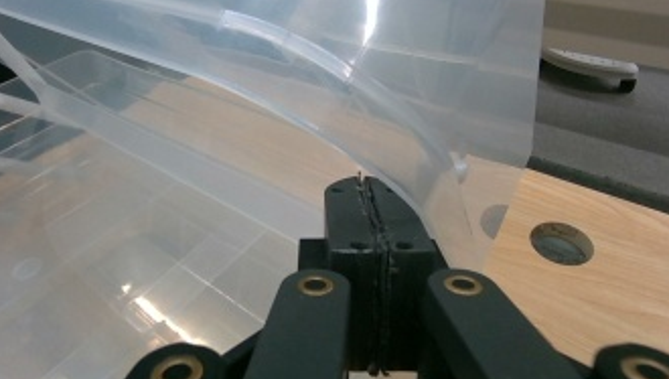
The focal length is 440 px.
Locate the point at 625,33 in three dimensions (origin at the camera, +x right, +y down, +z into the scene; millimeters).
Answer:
(746, -401, 1139)

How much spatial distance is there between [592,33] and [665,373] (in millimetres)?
1370

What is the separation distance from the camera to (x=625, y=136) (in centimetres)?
144.7

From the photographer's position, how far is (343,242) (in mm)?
87

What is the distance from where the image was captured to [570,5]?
46.47 inches

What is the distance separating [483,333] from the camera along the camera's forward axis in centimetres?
6.3

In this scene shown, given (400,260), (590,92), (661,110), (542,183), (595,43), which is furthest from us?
(590,92)

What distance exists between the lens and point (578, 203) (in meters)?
0.41

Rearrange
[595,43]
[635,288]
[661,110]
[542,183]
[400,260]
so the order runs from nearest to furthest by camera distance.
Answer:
[400,260]
[635,288]
[542,183]
[595,43]
[661,110]

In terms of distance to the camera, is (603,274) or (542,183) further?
(542,183)

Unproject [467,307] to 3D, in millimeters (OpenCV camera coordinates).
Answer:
(21, 18, 69)

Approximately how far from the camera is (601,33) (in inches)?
46.11

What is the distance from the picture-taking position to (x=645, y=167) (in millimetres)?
1331

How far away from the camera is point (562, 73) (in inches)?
70.11

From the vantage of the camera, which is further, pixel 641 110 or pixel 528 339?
pixel 641 110

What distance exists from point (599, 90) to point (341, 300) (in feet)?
6.29

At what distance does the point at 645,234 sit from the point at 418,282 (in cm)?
38.8

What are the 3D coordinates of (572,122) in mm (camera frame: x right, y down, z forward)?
(817, -230, 1526)

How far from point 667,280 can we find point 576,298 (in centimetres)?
7.5

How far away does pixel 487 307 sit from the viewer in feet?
0.23

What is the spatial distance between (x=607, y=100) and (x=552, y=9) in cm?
58.9

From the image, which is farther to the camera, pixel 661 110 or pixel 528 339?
pixel 661 110

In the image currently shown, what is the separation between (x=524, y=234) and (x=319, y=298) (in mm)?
360
